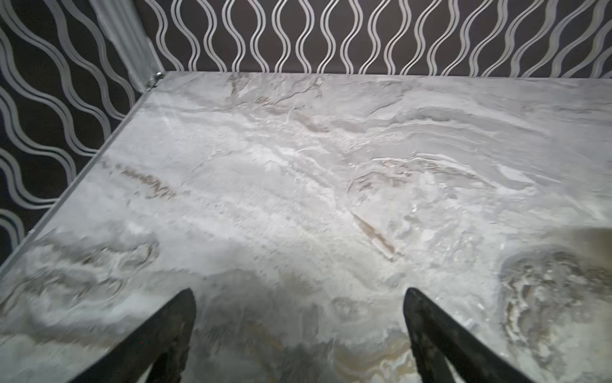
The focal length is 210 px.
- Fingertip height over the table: 6.7 cm.
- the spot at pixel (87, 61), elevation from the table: 4.1 cm.
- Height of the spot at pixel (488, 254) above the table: 0.0 cm.
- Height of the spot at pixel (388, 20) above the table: 6.9 cm.
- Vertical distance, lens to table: 17.1 cm.
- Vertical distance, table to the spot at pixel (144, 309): 0.0 cm.
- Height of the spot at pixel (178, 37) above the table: 3.9 cm.
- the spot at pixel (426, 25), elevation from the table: 6.5 cm.
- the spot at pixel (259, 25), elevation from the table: 5.8 cm.
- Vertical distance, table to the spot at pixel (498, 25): 6.8 cm.
